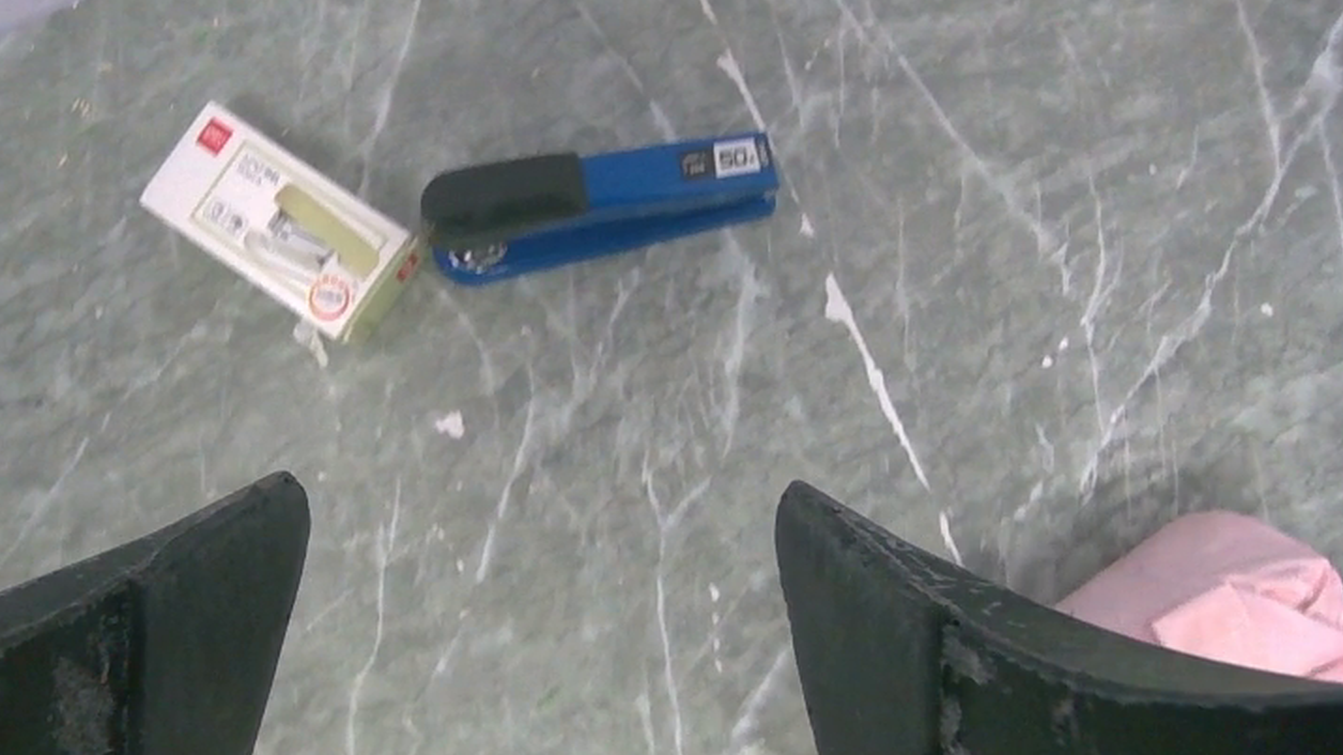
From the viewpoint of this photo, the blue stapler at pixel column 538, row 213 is 12.5 inches away.
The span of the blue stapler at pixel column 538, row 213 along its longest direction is 5.6 inches.
